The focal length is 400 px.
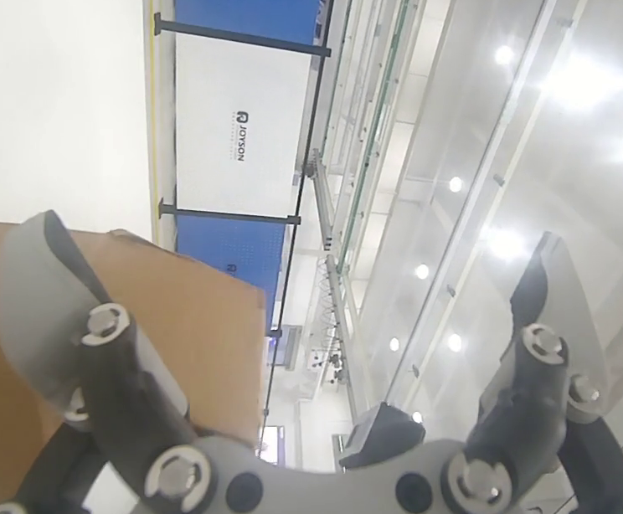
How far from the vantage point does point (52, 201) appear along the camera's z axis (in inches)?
11.52

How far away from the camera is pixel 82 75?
0.31 m

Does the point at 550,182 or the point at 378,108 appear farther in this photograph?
the point at 378,108

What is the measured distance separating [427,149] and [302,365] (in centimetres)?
420.5

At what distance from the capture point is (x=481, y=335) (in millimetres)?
5536

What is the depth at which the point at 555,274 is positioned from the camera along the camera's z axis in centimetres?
10.1

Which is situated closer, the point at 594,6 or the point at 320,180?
the point at 594,6

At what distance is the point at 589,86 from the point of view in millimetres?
3805

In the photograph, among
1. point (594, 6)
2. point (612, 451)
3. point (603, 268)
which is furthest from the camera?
point (603, 268)

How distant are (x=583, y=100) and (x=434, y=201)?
2329mm

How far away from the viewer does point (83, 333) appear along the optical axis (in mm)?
88

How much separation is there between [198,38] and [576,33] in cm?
377.5

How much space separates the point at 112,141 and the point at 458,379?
6.41 metres

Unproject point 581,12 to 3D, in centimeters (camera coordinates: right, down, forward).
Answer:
(263.7, -237.6, 345.4)

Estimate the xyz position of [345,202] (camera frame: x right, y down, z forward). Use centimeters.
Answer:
(56.4, -90.9, 660.0)

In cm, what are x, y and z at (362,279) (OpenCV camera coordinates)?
(92.1, 39.5, 731.8)

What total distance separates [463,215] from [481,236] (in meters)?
0.38

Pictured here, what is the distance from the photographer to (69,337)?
0.09m

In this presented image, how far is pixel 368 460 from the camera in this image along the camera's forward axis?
24.0cm

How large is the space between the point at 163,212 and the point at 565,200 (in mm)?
4215

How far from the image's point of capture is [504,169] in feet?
15.37

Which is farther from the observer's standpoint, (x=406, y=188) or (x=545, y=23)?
(x=406, y=188)

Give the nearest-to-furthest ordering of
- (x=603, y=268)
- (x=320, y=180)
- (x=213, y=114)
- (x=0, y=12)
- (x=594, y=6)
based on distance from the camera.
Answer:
(x=0, y=12) < (x=213, y=114) < (x=594, y=6) < (x=603, y=268) < (x=320, y=180)
